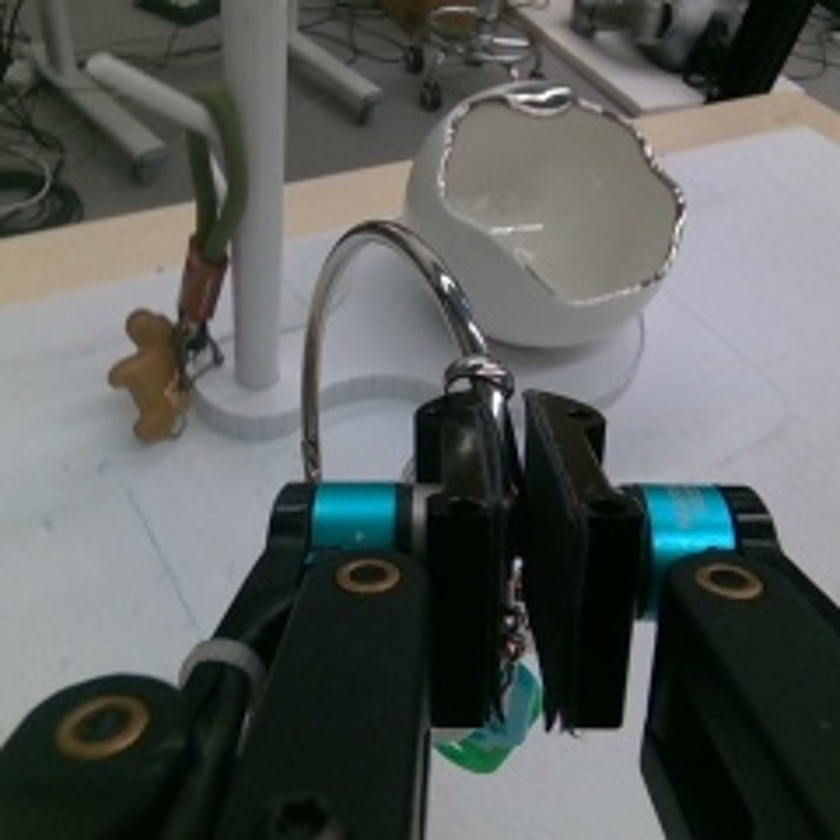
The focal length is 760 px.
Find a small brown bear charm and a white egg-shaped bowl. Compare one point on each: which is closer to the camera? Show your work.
Small brown bear charm: pixel (145, 372), depth ≈ 32.3 cm
White egg-shaped bowl: pixel (540, 194), depth ≈ 41.5 cm
Depths: 32.3 < 41.5
Closer to the camera: small brown bear charm
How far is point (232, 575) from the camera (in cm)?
29.8
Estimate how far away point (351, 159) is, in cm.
173.4
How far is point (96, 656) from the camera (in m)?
0.267
